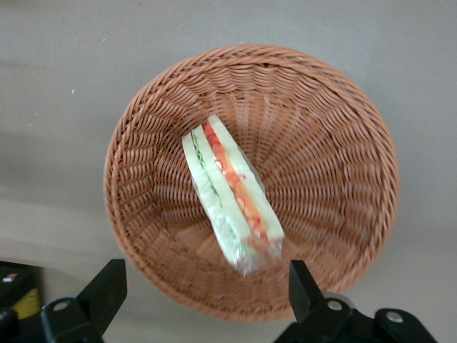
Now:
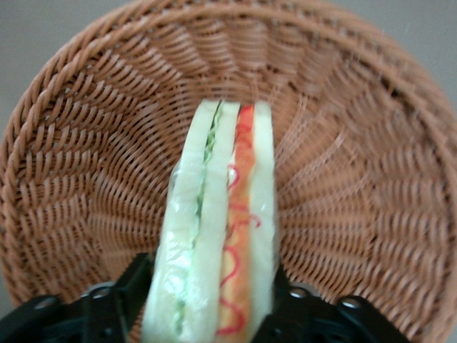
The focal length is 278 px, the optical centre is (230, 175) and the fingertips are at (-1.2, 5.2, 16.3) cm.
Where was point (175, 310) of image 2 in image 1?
[229, 233]
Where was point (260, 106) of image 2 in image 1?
[211, 118]
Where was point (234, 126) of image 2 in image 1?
[206, 139]
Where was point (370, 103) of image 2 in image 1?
[262, 75]
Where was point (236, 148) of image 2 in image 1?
[213, 149]
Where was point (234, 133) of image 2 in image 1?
[208, 142]
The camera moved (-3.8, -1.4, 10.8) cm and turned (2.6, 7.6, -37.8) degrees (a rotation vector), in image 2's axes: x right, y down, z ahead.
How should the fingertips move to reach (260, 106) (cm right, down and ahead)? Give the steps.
Match in image 1: (211, 118)
Lens distortion: small
With the camera's turn undone = (211, 118) rotated by (-2.6, -7.6, 37.8) degrees = (212, 118)
Disparity in x = 212 − 260 = -48 px
Pixels from centre = 212 − 230 = -18 px
Depth = (focal length × move right − pixels from centre × move ahead) / disparity = (278 × (-3.8) − (-18) × 10.8) / (-48) = (-1056.4 − (-194.4)) / (-48) = -862 / (-48) = 18.0 cm
Right of the camera = (x − centre x) × depth / focal length = (260 − 230) × 18.0 / 278 = 1.9 cm
Down from the camera = (y − centre y) × depth / focal length = (106 − 175) × 18.0 / 278 = -4.5 cm
Offset = (right, down, depth) − fingertips = (1.9, -4.5, 18.0) − (-1.2, 5.2, 16.3) = (3.1, -9.7, 1.7) cm
Is that point where the fingertips would close? no
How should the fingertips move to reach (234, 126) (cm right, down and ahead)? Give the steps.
Match in image 1: (206, 139)
Lens distortion: small
With the camera's turn undone = (206, 139) rotated by (-2.6, -7.6, 37.8) degrees = (195, 131)
Disparity in x = 195 − 234 = -39 px
Pixels from centre = 195 − 230 = -35 px
Depth = (focal length × move right − pixels from centre × move ahead) / disparity = (278 × (-3.8) − (-35) × 10.8) / (-39) = (-1056.4 − (-378)) / (-39) = -678.4 / (-39) = 17.4 cm
Right of the camera = (x − centre x) × depth / focal length = (234 − 230) × 17.4 / 278 = 0.3 cm
Down from the camera = (y − centre y) × depth / focal length = (126 − 175) × 17.4 / 278 = -3.1 cm
Offset = (right, down, depth) − fingertips = (0.3, -3.1, 17.4) − (-1.2, 5.2, 16.3) = (1.5, -8.3, 1.1) cm
Is that point where the fingertips would close? no
